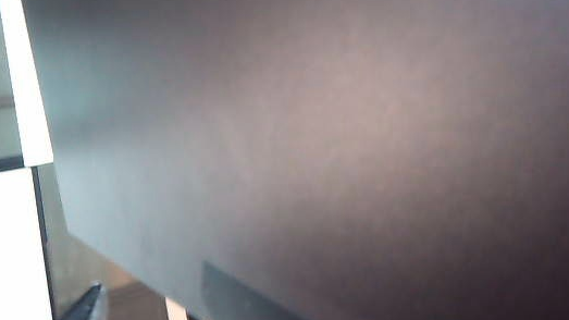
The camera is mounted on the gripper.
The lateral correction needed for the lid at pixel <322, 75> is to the right.
